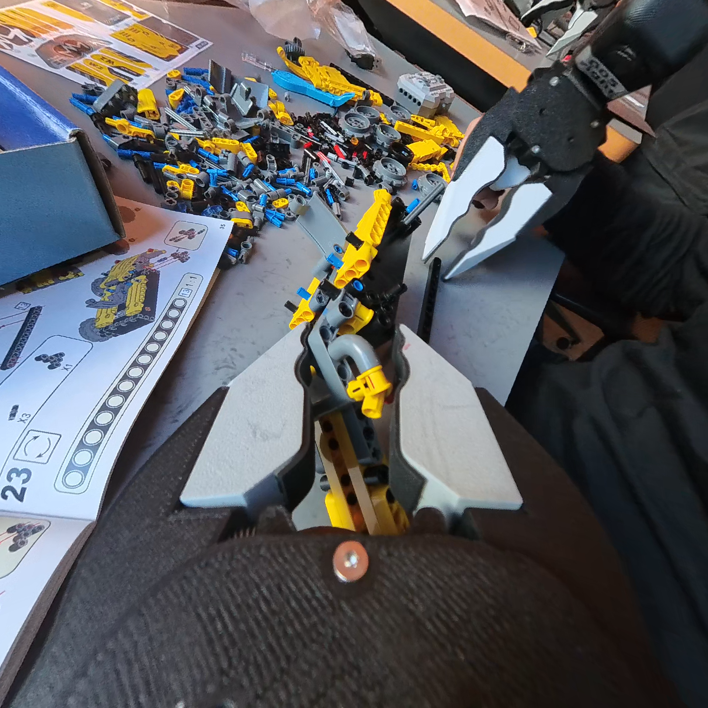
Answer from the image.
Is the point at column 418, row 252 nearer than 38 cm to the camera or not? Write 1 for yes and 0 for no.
1
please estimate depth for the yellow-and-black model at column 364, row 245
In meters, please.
0.141 m.
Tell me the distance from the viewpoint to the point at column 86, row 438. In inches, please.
4.8 in.
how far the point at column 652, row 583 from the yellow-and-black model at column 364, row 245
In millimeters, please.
250 mm.
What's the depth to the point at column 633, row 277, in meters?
0.351 m.
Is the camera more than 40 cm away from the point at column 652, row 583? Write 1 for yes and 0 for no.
0
